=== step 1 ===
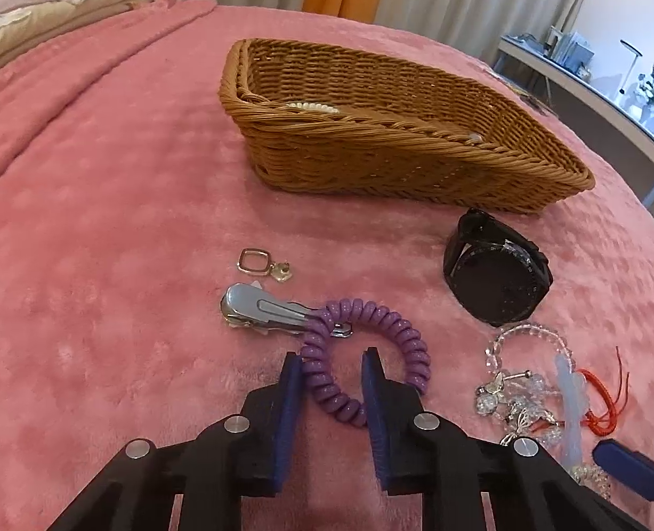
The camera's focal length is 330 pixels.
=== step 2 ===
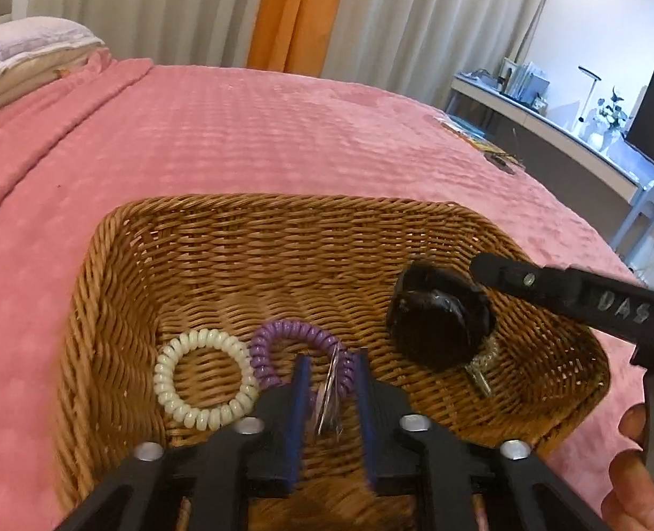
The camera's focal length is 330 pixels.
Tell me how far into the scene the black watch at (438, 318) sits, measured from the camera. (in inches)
Approximately 6.4 inches
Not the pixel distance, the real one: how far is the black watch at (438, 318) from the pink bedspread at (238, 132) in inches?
Approximately 16.0 inches
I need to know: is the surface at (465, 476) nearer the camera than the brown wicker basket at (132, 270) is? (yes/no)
Yes
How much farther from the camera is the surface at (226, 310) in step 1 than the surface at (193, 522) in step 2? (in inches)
3.2 inches
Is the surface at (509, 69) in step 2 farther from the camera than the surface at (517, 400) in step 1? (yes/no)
Yes
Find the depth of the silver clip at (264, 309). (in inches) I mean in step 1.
Approximately 4.9 inches
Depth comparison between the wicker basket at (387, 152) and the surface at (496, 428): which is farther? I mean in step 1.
The wicker basket at (387, 152)
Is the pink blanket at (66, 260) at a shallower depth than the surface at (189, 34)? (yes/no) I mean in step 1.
Yes
